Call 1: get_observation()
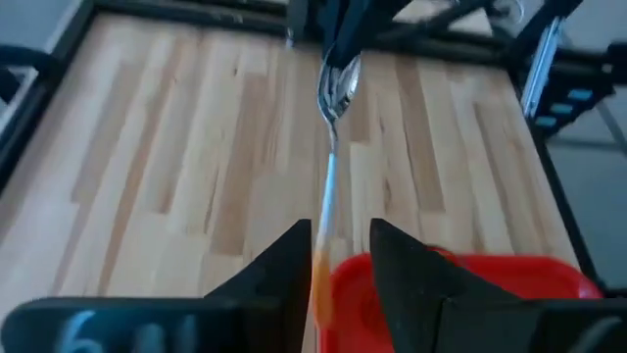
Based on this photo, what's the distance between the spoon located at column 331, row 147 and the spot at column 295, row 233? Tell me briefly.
Estimated: 37 centimeters.
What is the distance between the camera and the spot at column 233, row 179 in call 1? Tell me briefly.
The camera is 41 centimeters from the spot at column 233, row 179 in call 1.
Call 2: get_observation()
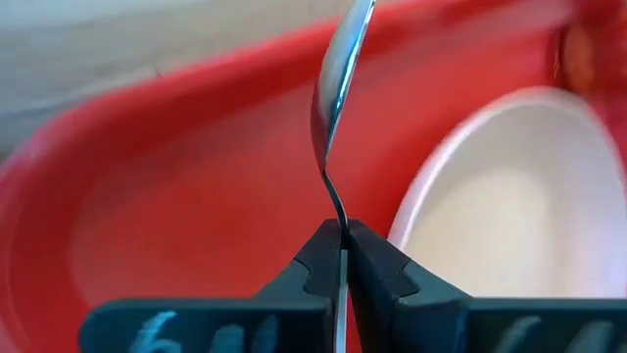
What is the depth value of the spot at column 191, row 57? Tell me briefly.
Roughly 14 centimeters from the viewpoint.
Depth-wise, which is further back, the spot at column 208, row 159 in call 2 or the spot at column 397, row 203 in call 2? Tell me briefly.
I'd go with the spot at column 397, row 203 in call 2.
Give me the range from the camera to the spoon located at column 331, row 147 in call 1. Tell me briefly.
I'd say 45 centimeters.
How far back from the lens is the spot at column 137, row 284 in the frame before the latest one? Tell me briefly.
Looks like 34 centimeters.
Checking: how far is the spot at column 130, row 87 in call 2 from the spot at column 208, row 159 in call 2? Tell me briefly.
approx 4 centimeters
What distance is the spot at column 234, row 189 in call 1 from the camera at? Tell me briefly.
Its depth is about 40 centimeters.
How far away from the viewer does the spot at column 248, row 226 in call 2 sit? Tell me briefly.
About 16 centimeters.
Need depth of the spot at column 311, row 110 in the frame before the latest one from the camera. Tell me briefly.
48 centimeters from the camera.
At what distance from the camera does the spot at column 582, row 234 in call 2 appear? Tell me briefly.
Looks like 27 centimeters.
